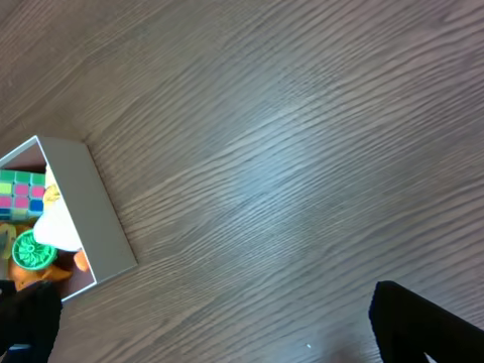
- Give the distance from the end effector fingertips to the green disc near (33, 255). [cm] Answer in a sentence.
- The distance from the fingertips to the green disc near (33, 255) is 39.8 cm.
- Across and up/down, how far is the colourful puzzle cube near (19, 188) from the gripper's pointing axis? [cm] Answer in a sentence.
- The in-plane displacement from the gripper axis to the colourful puzzle cube near (19, 188) amounts to 25.5 cm to the left and 11.7 cm down.
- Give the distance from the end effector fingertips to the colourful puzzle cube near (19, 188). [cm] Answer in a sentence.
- The distance from the fingertips to the colourful puzzle cube near (19, 188) is 42.0 cm.
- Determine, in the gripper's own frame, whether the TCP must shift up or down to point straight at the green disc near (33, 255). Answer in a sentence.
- In the gripper frame, the vertical direction toward the green disc near (33, 255) is down.
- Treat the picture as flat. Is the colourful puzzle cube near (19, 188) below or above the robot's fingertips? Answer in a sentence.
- In the picture, the colourful puzzle cube near (19, 188) is above the robot's fingertips.
